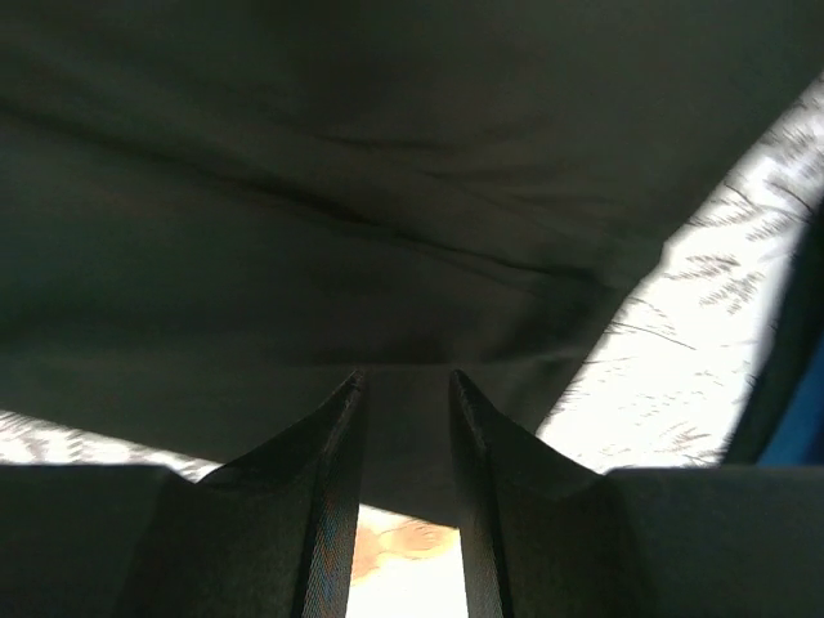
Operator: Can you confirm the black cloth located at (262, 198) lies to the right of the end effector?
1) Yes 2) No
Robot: 2
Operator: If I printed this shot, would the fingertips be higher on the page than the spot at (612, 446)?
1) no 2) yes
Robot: 2
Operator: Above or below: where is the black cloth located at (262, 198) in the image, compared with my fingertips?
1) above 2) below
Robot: 1
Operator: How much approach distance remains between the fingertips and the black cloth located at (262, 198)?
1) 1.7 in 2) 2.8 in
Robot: 1
